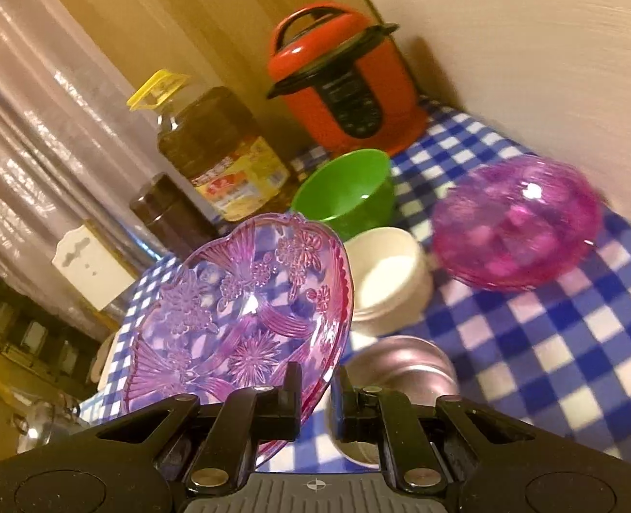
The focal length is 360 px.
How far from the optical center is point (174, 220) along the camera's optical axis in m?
0.71

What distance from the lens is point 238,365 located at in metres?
0.19

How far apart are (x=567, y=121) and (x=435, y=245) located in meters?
0.21

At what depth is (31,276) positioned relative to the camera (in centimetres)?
177.2

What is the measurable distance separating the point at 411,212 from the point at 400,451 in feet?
1.45

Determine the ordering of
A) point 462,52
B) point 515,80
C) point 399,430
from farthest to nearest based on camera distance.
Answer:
point 462,52 → point 515,80 → point 399,430

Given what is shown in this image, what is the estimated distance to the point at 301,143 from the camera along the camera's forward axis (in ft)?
2.61

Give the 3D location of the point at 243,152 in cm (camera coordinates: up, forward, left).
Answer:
(18.1, 60.1, 12.3)

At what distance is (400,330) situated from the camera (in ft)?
1.18

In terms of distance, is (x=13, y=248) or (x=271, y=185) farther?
(x=13, y=248)

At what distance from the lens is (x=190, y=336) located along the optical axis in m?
0.21

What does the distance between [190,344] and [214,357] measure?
0.85 inches

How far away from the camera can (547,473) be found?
48mm

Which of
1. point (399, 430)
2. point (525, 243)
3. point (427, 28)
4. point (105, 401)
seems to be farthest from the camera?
point (105, 401)

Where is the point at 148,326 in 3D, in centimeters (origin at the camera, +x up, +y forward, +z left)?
(-4.6, 22.5, 11.4)

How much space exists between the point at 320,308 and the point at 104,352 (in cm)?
236.8

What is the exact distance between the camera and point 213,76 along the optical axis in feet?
2.20

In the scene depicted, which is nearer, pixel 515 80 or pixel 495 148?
pixel 515 80

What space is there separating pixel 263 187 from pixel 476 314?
442 mm

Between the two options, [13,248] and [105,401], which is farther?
[13,248]

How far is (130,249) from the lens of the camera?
173.6 cm

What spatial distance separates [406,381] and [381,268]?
160mm

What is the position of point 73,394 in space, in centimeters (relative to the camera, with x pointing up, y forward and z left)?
(-84.5, 180.5, 154.7)
